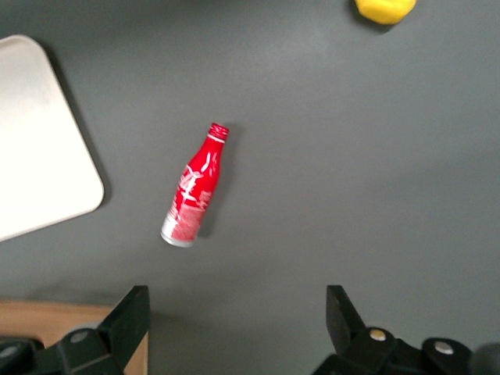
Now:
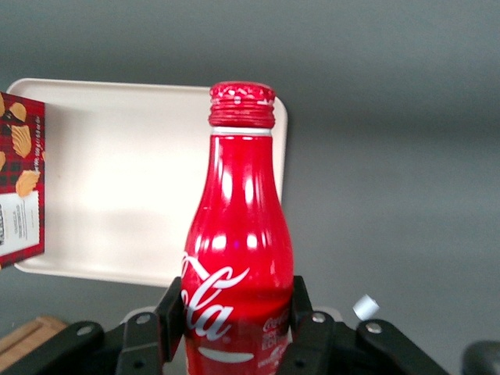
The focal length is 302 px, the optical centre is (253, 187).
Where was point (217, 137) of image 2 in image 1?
moved
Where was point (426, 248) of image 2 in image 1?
[211, 111]
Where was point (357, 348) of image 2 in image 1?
on the gripper
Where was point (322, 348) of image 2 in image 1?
on the gripper
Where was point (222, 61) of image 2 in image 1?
out of view
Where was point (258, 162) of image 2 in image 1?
moved
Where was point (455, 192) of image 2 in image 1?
[212, 54]
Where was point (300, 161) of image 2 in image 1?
[77, 82]
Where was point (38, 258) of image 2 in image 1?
out of view
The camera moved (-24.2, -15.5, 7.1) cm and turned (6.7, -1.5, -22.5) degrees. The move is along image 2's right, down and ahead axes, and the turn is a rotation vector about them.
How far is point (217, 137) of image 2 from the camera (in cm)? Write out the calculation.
In image 1: it moved, so can't triangulate
Estimated depth ≈ 11.9 cm
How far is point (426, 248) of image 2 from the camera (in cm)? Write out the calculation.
In image 1: (211, 111)
Lens distortion: small
Corrected for the turn = (211, 111) rotated by (-6.7, 1.5, 22.5) degrees = (244, 138)
Parallax in x = 244 - 426 = -182 px
Pixels from centre = 244 - 253 = -9 px
Depth = (focal length · move right - pixels from centre · move ahead) / parallax = (302 · (-24.2) - (-9) · 7.1) / (-182) = (-7308.4 - (-63.9)) / (-182) = -7244.5 / (-182) = 39.8 cm
